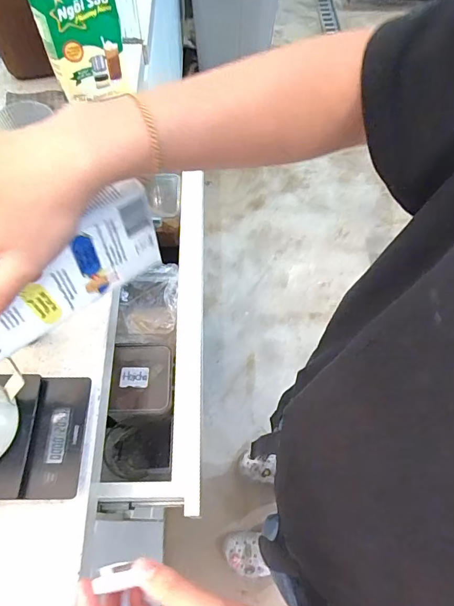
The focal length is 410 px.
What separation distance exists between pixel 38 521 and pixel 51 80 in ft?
2.063

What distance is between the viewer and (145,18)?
2023 mm

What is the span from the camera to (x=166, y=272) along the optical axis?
2.112 ft

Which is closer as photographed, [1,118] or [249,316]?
[1,118]

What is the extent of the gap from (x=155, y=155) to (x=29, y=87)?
0.573 meters

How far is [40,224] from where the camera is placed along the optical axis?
219 millimetres

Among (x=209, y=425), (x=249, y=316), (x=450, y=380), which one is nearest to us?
(x=450, y=380)

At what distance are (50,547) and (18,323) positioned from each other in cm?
24.6

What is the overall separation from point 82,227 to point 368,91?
198mm

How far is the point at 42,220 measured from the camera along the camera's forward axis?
219 millimetres

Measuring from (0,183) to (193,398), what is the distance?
1.287 feet

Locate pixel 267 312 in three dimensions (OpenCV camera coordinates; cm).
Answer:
(13.2, 3.3, 134.1)

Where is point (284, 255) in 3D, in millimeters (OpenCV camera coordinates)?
(202, -163, 1443)

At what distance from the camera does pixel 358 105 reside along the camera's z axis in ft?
0.887

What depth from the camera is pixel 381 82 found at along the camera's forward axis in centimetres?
25.6

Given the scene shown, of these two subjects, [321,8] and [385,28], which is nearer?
[385,28]

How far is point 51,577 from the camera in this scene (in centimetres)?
36.8

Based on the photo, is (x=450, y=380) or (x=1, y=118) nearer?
(x=450, y=380)

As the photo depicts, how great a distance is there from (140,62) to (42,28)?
8.47 inches

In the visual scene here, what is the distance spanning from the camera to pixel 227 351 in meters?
1.278

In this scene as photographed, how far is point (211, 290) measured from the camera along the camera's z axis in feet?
4.466

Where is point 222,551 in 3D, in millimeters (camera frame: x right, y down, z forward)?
(-13, 639, 1037)

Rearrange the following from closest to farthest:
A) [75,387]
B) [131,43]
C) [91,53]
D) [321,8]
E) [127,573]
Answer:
[127,573], [75,387], [91,53], [131,43], [321,8]
